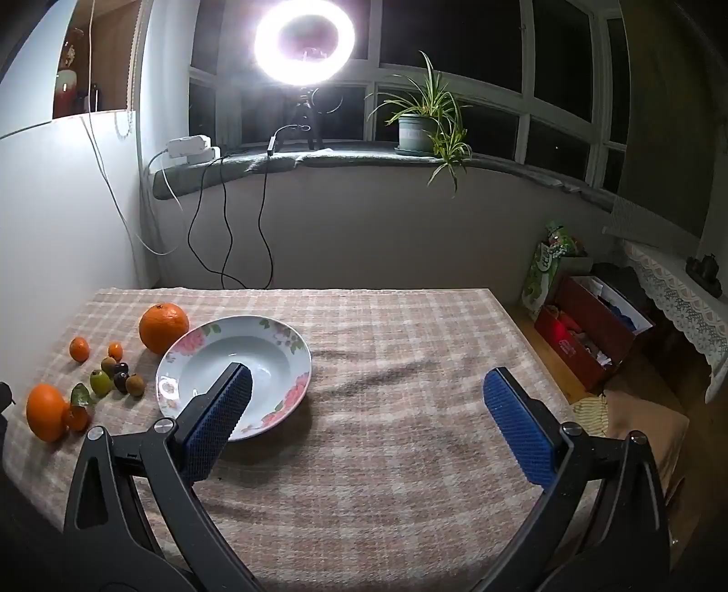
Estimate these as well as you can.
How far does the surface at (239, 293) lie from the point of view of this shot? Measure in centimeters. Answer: 43.9
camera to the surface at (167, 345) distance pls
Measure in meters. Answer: 0.285
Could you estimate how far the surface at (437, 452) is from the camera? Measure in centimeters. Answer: 22.1
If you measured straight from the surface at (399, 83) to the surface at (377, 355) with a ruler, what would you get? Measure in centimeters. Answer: 133.1
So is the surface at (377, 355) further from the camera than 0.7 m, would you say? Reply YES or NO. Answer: NO
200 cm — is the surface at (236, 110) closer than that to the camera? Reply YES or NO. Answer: YES
